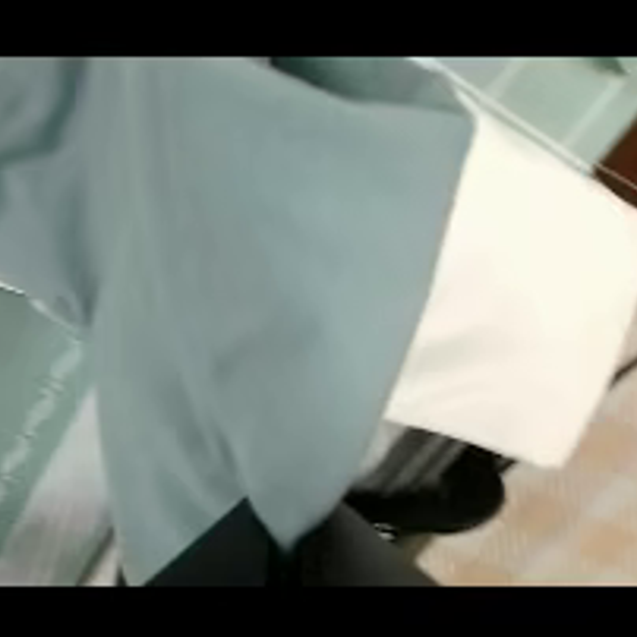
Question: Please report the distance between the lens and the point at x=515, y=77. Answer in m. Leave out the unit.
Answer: 0.395

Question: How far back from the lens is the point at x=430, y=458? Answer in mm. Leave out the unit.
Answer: 467

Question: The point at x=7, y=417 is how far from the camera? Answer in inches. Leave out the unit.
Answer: 16.5

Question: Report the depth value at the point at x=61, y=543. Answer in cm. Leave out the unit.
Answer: 45.7

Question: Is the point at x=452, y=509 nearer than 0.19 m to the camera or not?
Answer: No.

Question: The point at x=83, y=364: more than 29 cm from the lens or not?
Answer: Yes.

